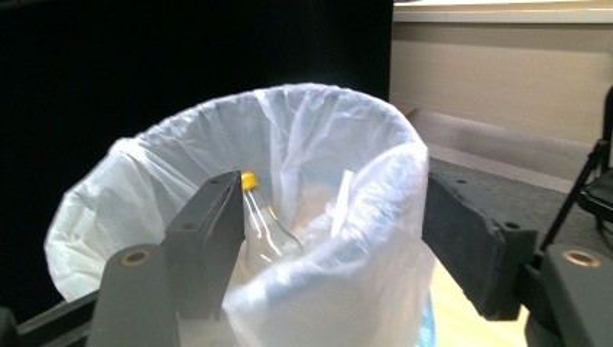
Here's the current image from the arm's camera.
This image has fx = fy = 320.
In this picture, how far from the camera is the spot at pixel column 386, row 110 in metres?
About 0.227 m from the camera.
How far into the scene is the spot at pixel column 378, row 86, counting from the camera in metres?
About 1.299 m from the camera.
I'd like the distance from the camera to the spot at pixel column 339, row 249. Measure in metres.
That's 0.131 m.
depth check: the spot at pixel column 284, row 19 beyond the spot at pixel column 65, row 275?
Yes
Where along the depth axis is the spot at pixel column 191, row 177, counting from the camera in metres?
Its depth is about 0.305 m.
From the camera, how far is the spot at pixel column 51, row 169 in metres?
The camera is 0.919 m from the spot at pixel column 51, row 169.
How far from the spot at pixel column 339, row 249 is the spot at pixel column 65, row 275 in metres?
About 0.133 m, straight-line.
